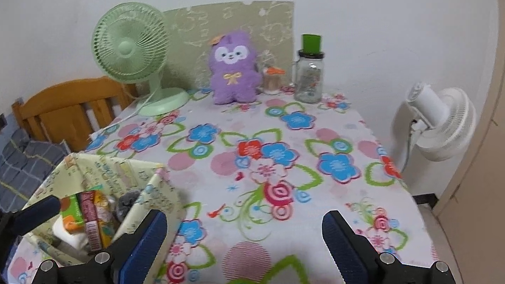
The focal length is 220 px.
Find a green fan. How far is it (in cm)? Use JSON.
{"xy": [129, 45], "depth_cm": 40.5}
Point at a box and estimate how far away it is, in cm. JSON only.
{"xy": [80, 172], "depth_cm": 28.0}
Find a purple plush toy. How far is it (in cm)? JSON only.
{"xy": [234, 80], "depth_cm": 55.1}
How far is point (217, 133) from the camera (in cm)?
46.6
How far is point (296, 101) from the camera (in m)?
0.581
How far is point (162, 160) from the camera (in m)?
0.401
